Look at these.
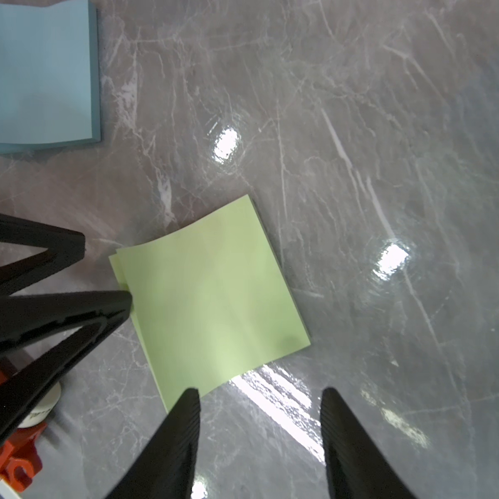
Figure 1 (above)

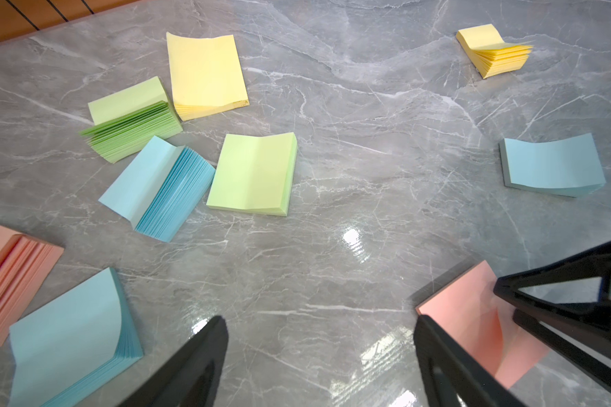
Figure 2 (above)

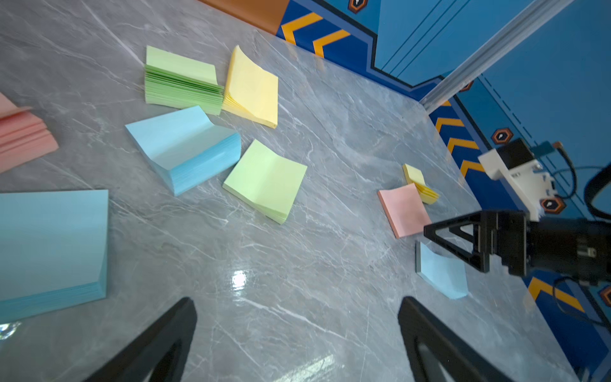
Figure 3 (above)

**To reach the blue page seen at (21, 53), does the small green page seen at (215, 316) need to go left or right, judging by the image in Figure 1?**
Left

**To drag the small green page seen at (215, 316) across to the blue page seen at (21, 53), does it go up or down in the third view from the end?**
Up

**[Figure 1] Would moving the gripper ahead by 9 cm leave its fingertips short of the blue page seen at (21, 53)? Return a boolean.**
True

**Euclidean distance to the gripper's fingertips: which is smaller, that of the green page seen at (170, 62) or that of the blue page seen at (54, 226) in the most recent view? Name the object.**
The blue page

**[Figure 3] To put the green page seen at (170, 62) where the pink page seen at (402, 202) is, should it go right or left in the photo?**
Right

